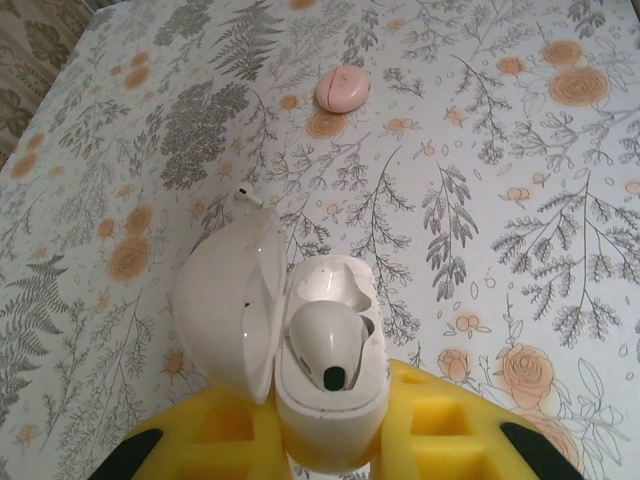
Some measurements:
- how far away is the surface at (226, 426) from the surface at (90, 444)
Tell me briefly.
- The straight-line distance between the surface at (90, 444) and the surface at (226, 426) is 283 millimeters.
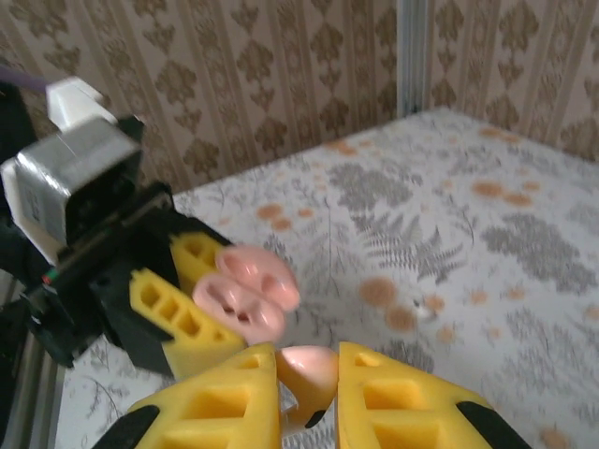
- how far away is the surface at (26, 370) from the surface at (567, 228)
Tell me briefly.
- The straight-line distance between the surface at (567, 228) and the surface at (26, 370) is 609 millimeters.
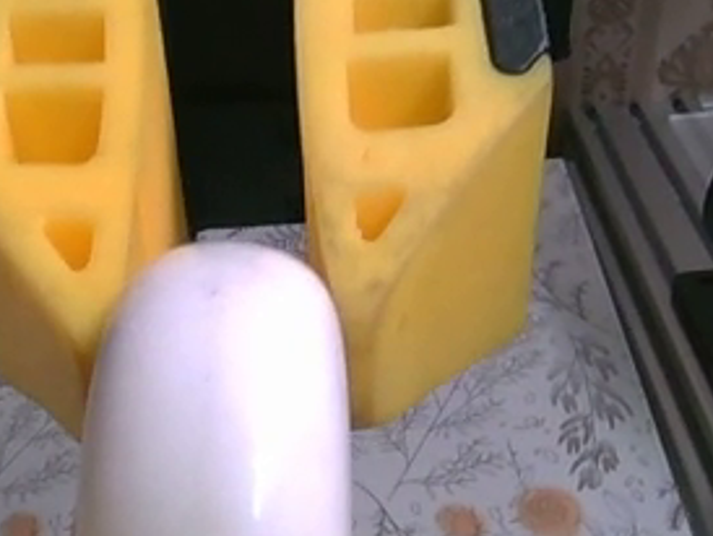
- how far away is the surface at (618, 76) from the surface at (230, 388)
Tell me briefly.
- The straight-line distance between the surface at (230, 388) and the surface at (618, 76) is 714 millimeters.
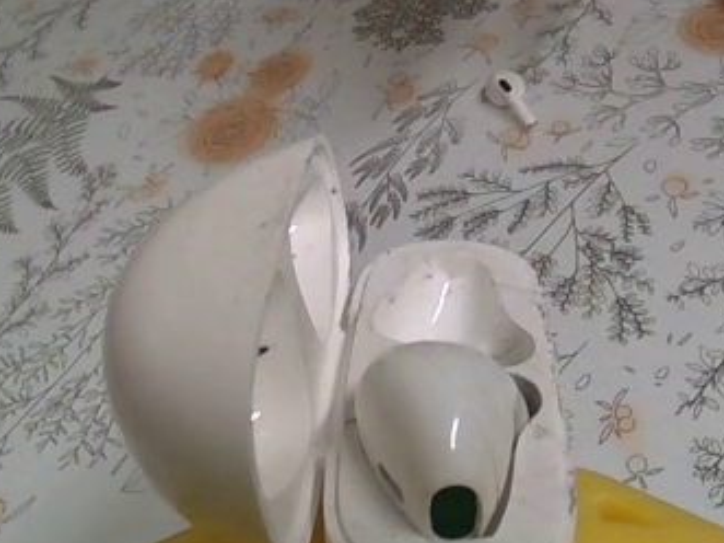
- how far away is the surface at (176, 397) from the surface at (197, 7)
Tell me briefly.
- The straight-line distance between the surface at (197, 7) and the surface at (176, 397) is 439 millimeters.
